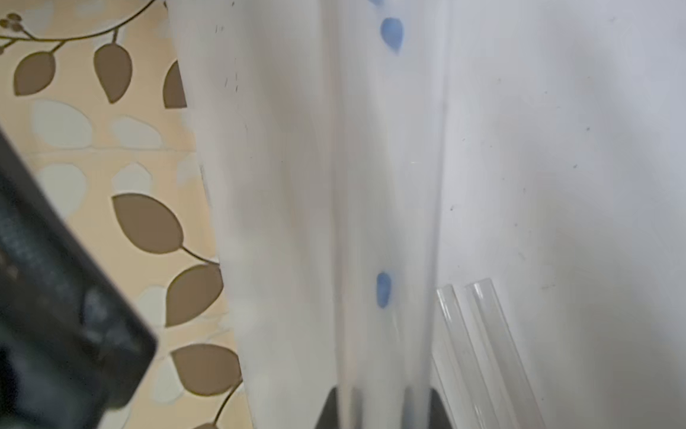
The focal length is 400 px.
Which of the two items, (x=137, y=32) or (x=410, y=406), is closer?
(x=410, y=406)

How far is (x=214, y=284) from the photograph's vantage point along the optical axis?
0.65 meters

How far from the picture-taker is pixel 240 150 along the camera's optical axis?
0.51 m

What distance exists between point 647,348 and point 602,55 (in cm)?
11.2

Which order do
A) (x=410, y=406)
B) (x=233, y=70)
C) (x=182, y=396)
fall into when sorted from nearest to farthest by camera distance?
(x=410, y=406)
(x=233, y=70)
(x=182, y=396)

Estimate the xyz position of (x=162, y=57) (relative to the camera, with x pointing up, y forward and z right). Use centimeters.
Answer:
(26.2, 72.5, -31.5)

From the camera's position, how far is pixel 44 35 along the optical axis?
2.129 feet

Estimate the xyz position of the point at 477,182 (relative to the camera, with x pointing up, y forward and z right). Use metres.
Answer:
(0.016, 0.210, 0.074)

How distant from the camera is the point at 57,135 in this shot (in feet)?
2.03

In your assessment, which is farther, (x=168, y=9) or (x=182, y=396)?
(x=168, y=9)

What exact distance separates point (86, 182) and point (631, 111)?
0.67 metres

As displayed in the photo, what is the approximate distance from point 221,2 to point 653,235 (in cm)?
51.5

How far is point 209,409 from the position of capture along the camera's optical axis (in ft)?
1.97

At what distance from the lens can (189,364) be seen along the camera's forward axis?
0.61 meters

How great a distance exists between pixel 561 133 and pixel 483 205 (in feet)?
0.18

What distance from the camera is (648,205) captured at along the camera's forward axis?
143 mm

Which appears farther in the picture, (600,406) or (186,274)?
(186,274)

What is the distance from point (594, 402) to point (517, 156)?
0.361 ft

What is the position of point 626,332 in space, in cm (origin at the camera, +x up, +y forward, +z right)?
(-4.6, 15.7, 11.8)

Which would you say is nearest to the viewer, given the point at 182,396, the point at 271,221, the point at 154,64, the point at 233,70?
the point at 271,221

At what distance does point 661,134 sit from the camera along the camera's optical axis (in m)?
0.14

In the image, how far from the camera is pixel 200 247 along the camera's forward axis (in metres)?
0.66

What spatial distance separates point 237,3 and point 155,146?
305 millimetres
